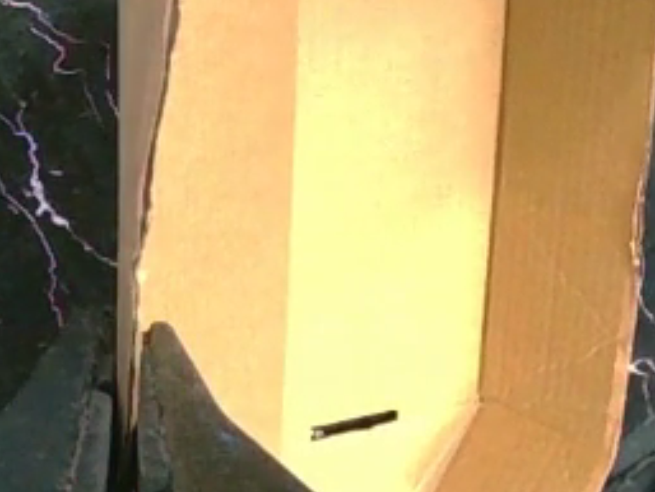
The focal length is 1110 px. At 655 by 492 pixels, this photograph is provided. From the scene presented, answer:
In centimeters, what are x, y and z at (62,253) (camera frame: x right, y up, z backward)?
(-6.7, -0.2, -27.2)

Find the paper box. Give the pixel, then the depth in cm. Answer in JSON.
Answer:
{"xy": [406, 141], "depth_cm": 31.2}

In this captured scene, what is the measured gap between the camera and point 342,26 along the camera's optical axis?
0.951ft

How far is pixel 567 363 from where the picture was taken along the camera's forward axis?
0.33 metres

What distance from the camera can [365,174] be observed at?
12.22 inches

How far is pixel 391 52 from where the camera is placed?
0.30m

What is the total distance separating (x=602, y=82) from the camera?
11.94 inches

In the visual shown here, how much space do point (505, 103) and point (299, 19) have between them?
70 millimetres

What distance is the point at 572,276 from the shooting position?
0.32m

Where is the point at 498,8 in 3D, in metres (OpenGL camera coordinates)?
(0.045, 0.065, -0.310)

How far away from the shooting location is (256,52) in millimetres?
277

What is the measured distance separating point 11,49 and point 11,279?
5.8 cm

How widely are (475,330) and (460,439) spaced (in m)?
0.04

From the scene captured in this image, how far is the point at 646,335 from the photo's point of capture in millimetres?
398
